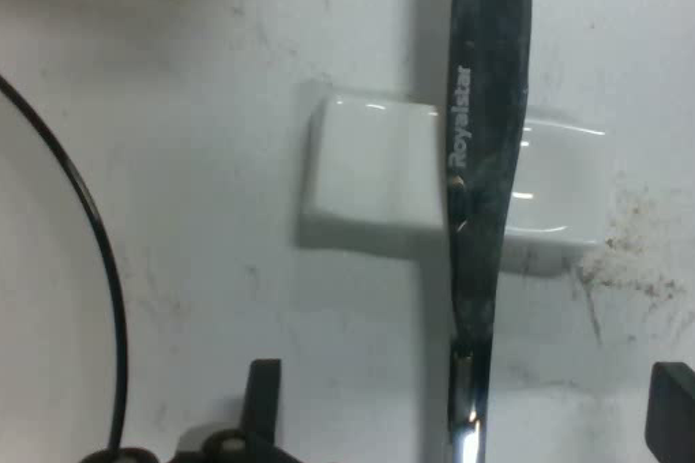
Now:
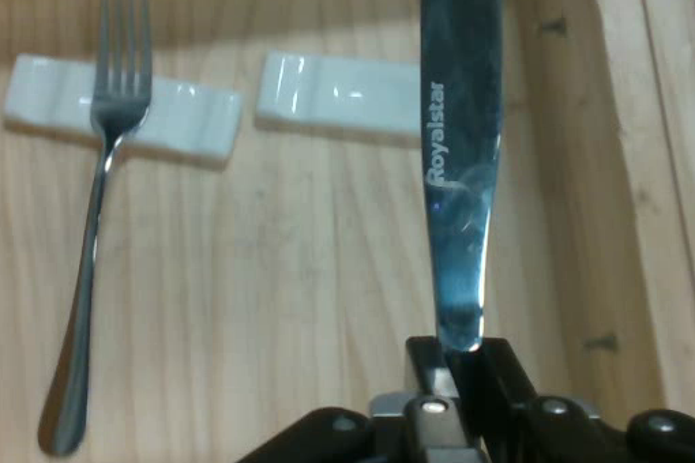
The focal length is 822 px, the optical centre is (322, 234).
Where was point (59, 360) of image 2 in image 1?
out of view
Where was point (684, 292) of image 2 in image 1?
out of view
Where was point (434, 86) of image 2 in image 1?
moved
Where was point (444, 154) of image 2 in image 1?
moved
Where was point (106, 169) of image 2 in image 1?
out of view
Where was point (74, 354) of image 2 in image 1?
out of view
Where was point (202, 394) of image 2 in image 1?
out of view
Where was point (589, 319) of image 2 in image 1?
out of view
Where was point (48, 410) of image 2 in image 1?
out of view
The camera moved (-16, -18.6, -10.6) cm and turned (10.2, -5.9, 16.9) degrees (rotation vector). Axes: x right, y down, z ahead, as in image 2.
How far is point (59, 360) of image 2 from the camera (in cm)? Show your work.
Match in image 1: out of view, so can't triangulate
Estimated depth: about 38.1 cm
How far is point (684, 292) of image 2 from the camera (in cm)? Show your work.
Match in image 1: out of view, so can't triangulate
Estimated depth: about 27.0 cm
